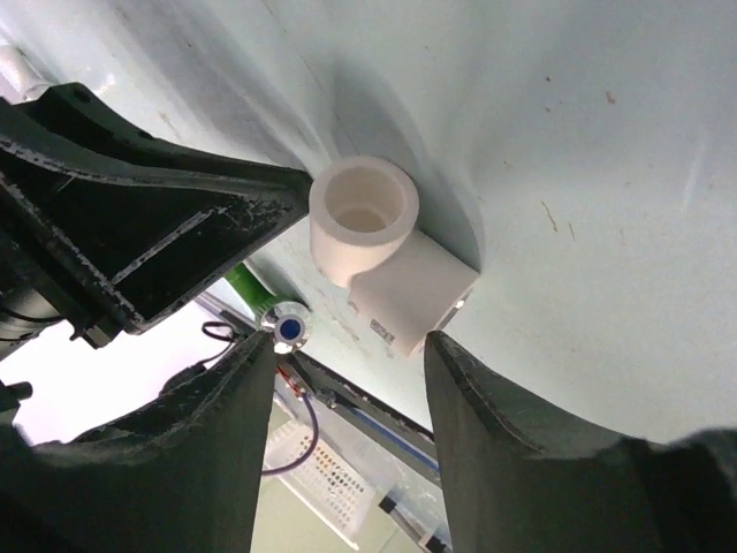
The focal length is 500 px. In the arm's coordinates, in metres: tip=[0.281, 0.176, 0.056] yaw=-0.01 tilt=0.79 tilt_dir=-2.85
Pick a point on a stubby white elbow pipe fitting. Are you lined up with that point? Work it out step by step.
Stubby white elbow pipe fitting: pixel (409, 281)
Spot straight below the gripper: (399, 285)
Gap right in the picture ≈ 0.002 m
Gap up in the picture ≈ -0.001 m
Picture right, in the arm's axes = (cos(yaw), sin(yaw)) = (cos(-0.01), sin(-0.01)) = (1.000, -0.010)
Picture up, in the arm's axes = (-sin(yaw), cos(yaw)) = (0.010, 1.000)
Move = gap right · picture right + gap up · picture up = 0.002 · (1.000, -0.010) + (-0.001) · (0.010, 1.000) = (0.002, -0.001) m
Goal = tip + move = (0.281, 0.176) + (0.002, -0.001) = (0.283, 0.175) m
Distance to move = √(0.002² + (-0.001)²) = 0.002 m
Lined up (within 0.02 m)? 0.002 < 0.02, so yes
